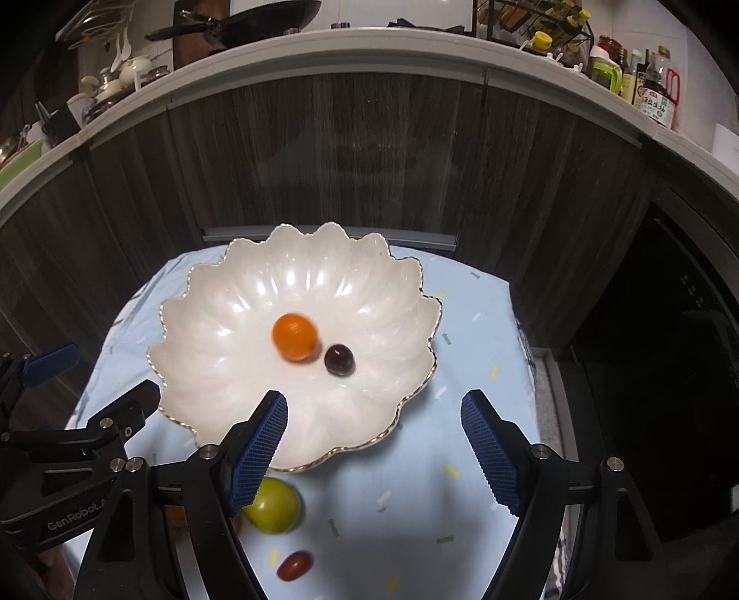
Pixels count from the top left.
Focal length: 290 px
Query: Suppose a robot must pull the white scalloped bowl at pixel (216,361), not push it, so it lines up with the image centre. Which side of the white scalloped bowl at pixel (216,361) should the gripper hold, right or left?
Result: right
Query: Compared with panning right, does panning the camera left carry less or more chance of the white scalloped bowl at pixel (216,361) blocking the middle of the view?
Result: more
